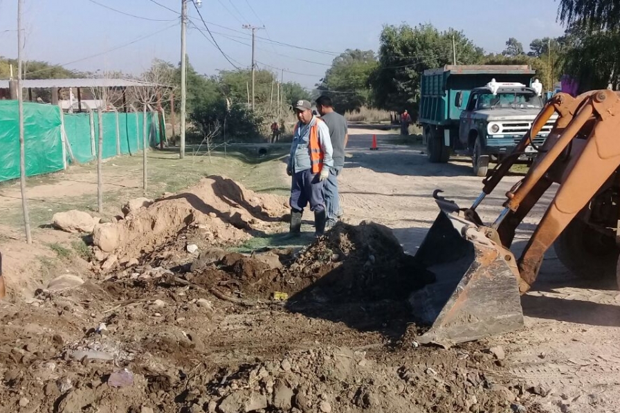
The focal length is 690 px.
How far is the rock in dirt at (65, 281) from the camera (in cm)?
734.0
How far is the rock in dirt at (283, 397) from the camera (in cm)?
421.5
